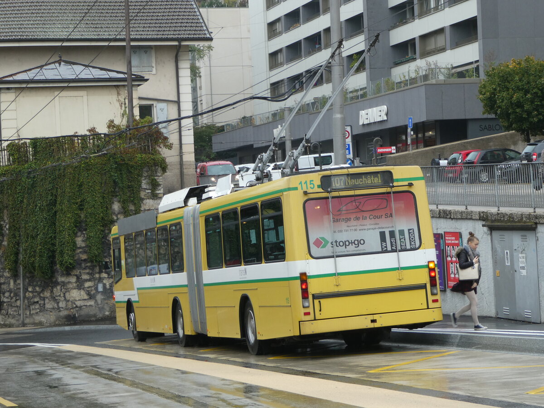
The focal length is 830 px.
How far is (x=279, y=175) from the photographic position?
625 inches

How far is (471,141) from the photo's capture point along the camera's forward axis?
151ft

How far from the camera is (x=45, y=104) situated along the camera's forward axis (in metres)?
35.6

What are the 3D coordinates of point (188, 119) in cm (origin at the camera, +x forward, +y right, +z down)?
(4325, -436, -443)

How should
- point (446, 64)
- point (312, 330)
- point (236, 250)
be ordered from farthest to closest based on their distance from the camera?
point (446, 64) → point (236, 250) → point (312, 330)

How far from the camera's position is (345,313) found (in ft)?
39.9

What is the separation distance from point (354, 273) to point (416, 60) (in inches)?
1765

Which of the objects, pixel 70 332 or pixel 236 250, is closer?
pixel 236 250

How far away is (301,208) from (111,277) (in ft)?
62.9

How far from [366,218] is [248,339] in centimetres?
316

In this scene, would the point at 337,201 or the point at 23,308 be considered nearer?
the point at 337,201

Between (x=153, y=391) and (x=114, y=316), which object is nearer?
(x=153, y=391)

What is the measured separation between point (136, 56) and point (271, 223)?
3020cm

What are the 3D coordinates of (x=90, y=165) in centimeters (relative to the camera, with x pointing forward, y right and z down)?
(3008, -662, -141)

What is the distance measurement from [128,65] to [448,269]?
18.4 meters

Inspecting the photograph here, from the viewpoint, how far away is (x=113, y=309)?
30281 millimetres

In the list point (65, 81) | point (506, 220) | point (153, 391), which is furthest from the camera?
point (65, 81)

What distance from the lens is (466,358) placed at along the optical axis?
11.2 meters

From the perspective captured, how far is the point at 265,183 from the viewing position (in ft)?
43.2

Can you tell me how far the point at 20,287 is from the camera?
3078 cm

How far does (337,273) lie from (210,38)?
3023 cm

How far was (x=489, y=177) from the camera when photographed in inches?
718

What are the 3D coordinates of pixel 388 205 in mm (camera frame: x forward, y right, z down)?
(12617, 1777, 17)
